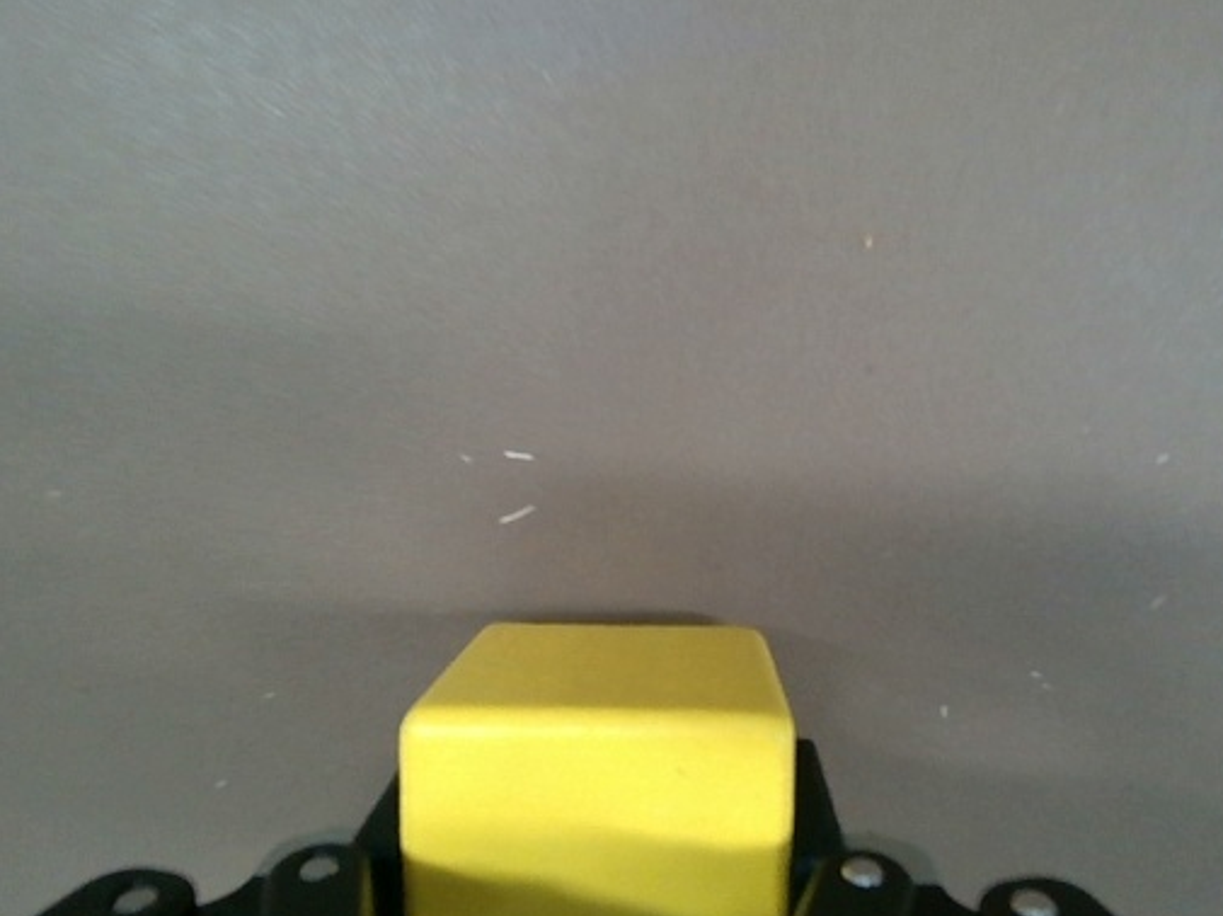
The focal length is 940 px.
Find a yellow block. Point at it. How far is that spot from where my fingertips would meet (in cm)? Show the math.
Where the fingertips would meet: at (622, 791), depth ≈ 16.4 cm
Yellow block: at (594, 774), depth ≈ 11.7 cm
Ahead = object depth - fingertip depth = 11.7 - 16.4 = -4.7 cm
Right of the fingertips ≈ 0.0 cm
Down from the fingertips ≈ -1.9 cm
Straight-line distance = √(ahead² + right² + down²) = √((-4.7)² + 0.0² + (-1.9)²) = 5.1 cm
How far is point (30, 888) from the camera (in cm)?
17.9
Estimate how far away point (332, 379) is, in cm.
16.5
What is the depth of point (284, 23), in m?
0.157
